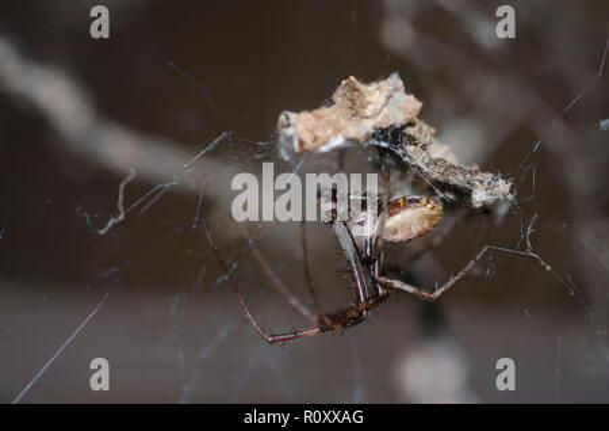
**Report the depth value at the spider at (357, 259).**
3.2 centimeters.

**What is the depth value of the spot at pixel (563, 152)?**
The spot at pixel (563, 152) sits about 3.7 centimeters away.

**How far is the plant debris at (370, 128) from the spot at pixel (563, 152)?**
Roughly 1.8 centimeters.

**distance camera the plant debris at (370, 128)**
Around 2.8 centimeters.

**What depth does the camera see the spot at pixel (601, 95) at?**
The depth is 3.4 centimeters.

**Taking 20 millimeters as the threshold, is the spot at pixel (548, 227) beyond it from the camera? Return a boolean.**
True

